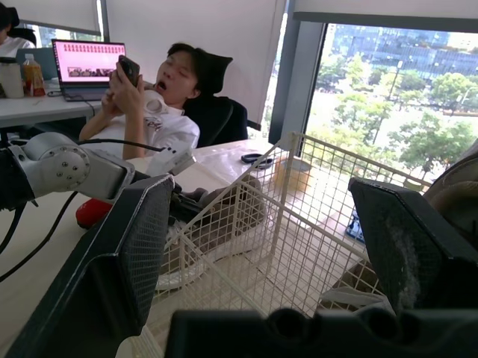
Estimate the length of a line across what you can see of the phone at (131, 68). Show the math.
Actual size ≈ 8.0 cm
Endpoints: (123, 55), (138, 79)
Size in pixels = √((138 − 123)² + (79 − 55)²) = 28 px
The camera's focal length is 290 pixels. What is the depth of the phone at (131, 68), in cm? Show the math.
Distance = focal length × actual size / size in pixels = 290 × 8.0 / 28 = 82.9 cm
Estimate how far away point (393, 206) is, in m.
0.075
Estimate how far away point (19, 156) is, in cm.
30.2
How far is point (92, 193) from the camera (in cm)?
36.8
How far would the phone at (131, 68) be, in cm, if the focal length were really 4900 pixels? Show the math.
Distance = focal length × actual size / size in pixels = 4900 × 8.0 / 28 = 1400.0 cm
